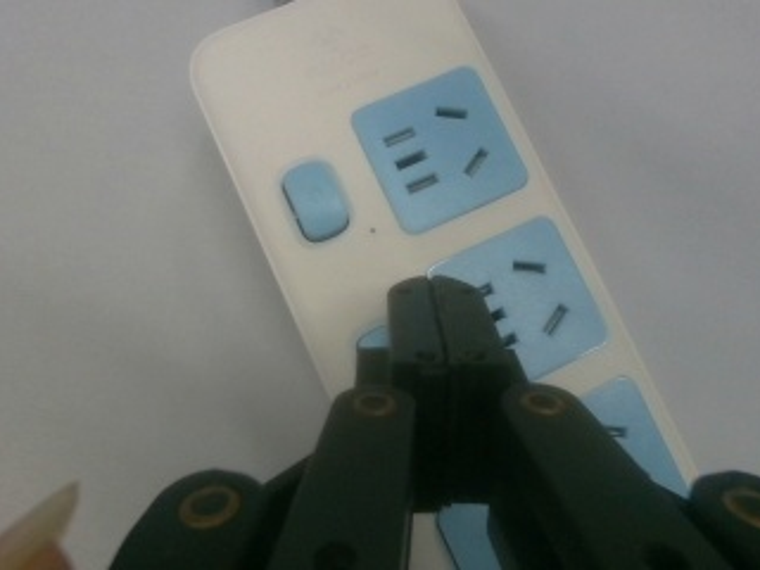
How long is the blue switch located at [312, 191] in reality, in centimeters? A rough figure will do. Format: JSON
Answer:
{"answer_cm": 2}
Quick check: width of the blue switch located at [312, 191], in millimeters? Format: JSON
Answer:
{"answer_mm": 12}
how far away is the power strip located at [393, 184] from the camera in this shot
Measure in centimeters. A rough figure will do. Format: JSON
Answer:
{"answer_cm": 12}
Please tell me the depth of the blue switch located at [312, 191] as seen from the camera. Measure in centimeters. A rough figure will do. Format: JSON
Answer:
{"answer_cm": 12}
